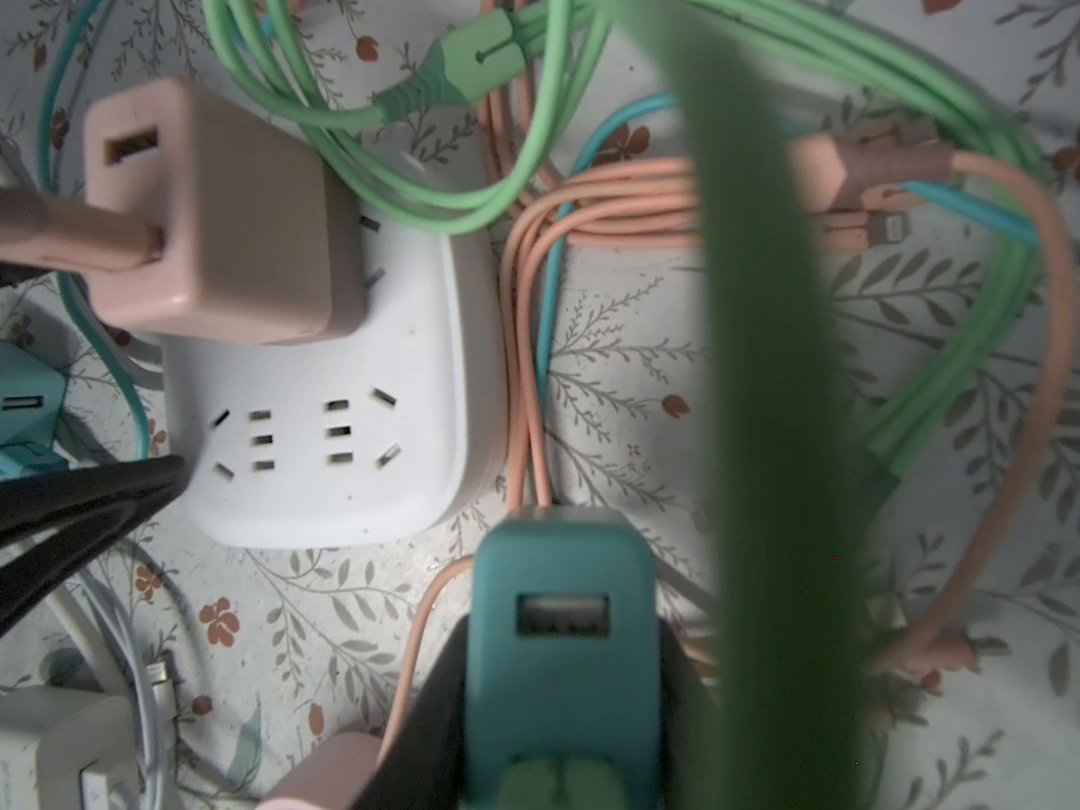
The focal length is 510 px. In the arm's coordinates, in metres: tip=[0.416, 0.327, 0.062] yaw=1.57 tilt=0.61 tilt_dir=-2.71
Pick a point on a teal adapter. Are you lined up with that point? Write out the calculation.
Teal adapter: pixel (564, 644)
Where the gripper would land if lowered vertically: (559, 644)
Gap right in the image ≈ 0.009 m
Gap up in the image ≈ 0.012 m
Image right, in the arm's axes = (cos(yaw), sin(yaw)) = (cos(1.57), sin(1.57)) = (0.001, 1.000)
Image up, in the arm's axes = (-sin(yaw), cos(yaw)) = (-1.000, 0.001)
Move = gap right · image right + gap up · image up = 0.009 · (0.001, 1.000) + 0.012 · (-1.000, 0.001) = (-0.012, 0.009) m
Target = tip + move = (0.416, 0.327) + (-0.012, 0.009) = (0.404, 0.336) m
Length of the move = √((-0.012)² + 0.009²) = 0.015 m
Lined up (within 0.02 m)? 0.015 < 0.02, so yes
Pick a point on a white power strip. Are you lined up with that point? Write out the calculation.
White power strip: pixel (343, 440)
Where the gripper would land if lowered vertically: (559, 644)
Gap right in the image ≈ -0.063 m
Gap up in the image ≈ 0.033 m
Image right, in the arm's axes = (cos(yaw), sin(yaw)) = (cos(1.57), sin(1.57)) = (0.001, 1.000)
Image up, in the arm's axes = (-sin(yaw), cos(yaw)) = (-1.000, 0.001)
Move = gap right · image right + gap up · image up = -0.063 · (0.001, 1.000) + 0.033 · (-1.000, 0.001) = (-0.033, -0.063) m
Target = tip + move = (0.416, 0.327) + (-0.033, -0.063) = (0.383, 0.264) m
Length of the move = √((-0.033)² + (-0.063)²) = 0.071 m
Lined up (within 0.02 m)? 0.071 ≥ 0.02, so no
